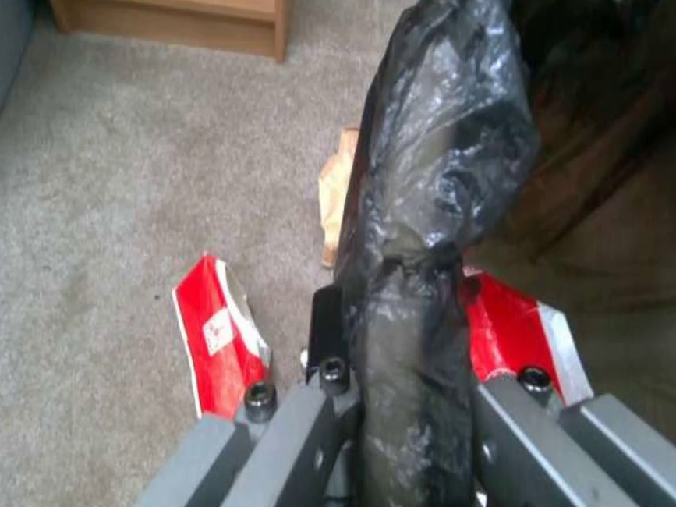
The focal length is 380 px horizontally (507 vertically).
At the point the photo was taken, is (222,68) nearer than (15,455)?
No

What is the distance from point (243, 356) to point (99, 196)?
0.285 meters

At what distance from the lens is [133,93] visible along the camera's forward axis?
626mm

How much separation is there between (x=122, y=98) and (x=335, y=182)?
0.377 meters

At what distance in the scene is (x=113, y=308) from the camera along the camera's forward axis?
0.435m

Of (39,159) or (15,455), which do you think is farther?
(39,159)

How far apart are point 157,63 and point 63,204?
273 millimetres

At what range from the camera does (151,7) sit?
2.209ft

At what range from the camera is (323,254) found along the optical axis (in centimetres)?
50.1

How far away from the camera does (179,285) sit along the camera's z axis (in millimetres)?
440

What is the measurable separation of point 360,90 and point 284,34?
15.9cm

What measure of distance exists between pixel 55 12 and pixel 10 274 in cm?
42.3

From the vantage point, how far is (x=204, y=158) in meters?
0.577

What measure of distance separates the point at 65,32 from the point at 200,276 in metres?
0.514

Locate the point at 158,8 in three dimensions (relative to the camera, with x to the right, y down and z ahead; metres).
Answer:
(-0.311, -0.319, 0.674)

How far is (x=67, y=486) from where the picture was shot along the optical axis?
0.349 metres

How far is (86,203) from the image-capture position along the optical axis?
499mm

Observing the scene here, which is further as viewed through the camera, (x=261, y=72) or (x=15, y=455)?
(x=261, y=72)

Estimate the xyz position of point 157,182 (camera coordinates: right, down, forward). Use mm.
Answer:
(-253, -75, 542)

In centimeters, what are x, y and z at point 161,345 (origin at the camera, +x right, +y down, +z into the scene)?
(-19.6, 7.8, 42.9)

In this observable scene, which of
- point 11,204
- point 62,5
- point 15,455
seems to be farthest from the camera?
point 62,5

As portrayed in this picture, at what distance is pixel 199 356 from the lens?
1.350ft

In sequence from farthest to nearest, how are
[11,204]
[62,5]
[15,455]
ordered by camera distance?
[62,5] → [11,204] → [15,455]
